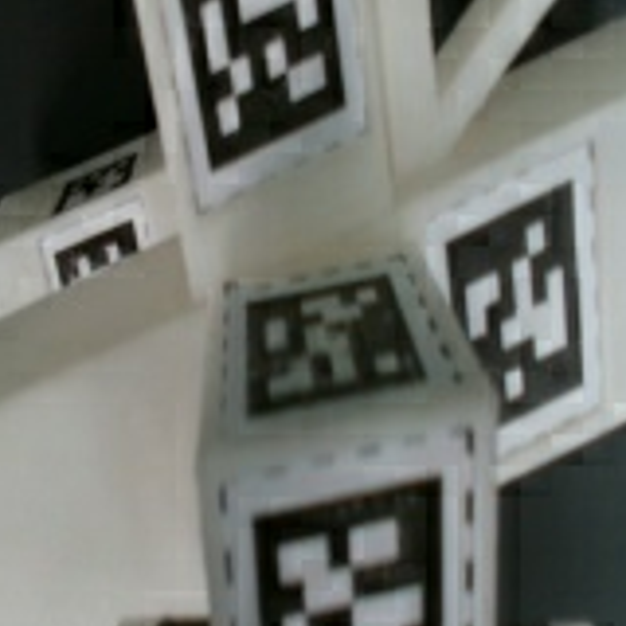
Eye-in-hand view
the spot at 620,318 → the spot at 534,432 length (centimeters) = 1.6
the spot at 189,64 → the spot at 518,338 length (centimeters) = 5.5
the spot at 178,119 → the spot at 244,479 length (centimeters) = 4.0
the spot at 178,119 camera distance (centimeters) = 8.7
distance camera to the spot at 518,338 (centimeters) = 9.7
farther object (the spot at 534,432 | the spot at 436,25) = spot at 436,25
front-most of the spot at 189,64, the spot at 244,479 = spot at 244,479
